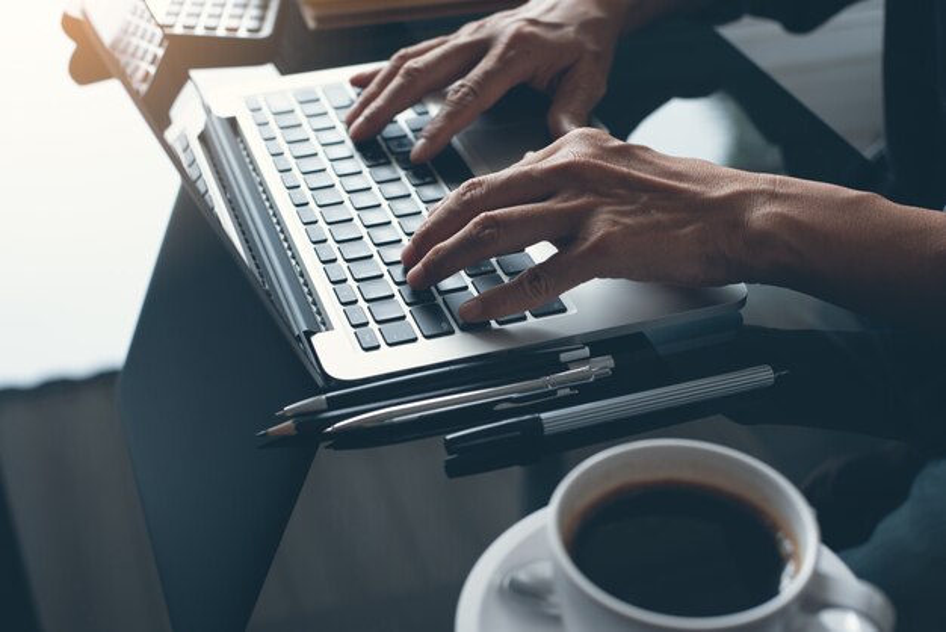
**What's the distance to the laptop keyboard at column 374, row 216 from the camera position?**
Approximately 80.7 cm.

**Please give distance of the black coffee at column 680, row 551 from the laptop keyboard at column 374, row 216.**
Around 30.3 cm, point to point.

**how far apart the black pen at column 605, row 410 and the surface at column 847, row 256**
Roughly 13.7 cm in a straight line.

